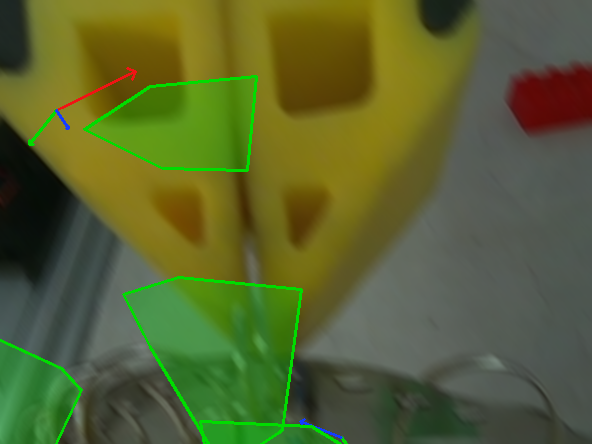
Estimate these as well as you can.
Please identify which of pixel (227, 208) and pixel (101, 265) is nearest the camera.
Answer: Pixel (227, 208).
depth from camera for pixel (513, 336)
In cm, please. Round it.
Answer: 31 centimetres.
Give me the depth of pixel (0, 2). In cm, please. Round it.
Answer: 7 centimetres.
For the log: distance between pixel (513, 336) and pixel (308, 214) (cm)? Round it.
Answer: 28 centimetres.
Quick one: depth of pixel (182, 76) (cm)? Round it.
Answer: 7 centimetres.
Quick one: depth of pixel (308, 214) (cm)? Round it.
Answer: 7 centimetres.
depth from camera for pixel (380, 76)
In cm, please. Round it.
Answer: 6 centimetres.
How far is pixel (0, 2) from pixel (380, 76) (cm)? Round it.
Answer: 4 centimetres.
